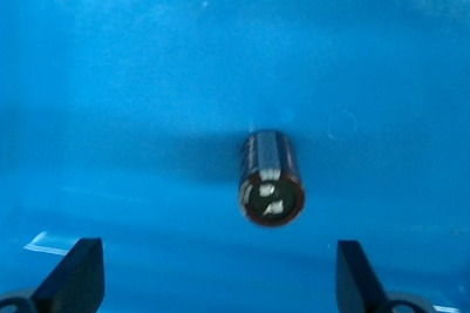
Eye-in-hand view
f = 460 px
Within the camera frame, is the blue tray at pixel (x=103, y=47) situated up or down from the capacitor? up
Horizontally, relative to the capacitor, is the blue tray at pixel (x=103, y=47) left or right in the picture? left
